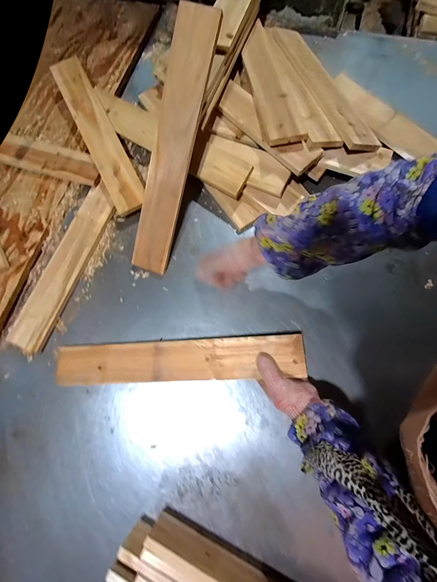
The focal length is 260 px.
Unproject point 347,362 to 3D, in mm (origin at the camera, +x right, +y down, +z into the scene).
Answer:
(261, 145, 527)

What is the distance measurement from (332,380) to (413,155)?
567 millimetres

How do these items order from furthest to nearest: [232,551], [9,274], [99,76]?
[99,76] → [9,274] → [232,551]

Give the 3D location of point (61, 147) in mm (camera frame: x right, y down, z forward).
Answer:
(-398, -363, 659)

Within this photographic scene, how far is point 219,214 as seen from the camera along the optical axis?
2.066ft

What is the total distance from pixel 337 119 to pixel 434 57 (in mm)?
429

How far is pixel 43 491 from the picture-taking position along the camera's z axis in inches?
19.64

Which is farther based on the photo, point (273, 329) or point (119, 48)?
point (119, 48)

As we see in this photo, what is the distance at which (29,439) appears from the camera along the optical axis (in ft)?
1.714

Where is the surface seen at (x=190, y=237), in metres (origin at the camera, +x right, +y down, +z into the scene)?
(-0.066, -0.127, 0.623)

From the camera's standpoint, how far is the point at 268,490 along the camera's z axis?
48.3cm

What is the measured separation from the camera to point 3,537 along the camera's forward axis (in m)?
0.475

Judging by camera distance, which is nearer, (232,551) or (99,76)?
(232,551)

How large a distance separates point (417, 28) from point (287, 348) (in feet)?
6.153

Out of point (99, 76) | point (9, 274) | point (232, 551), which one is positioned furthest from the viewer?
point (99, 76)

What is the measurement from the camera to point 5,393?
1.768 feet

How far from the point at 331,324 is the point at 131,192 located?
0.545 m

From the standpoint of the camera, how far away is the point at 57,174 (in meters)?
0.647

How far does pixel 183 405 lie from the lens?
534 millimetres

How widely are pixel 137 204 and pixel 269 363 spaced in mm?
463

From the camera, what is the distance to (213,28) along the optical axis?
1.473 ft

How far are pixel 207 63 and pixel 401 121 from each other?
0.492 m

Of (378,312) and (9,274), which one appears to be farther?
(9,274)
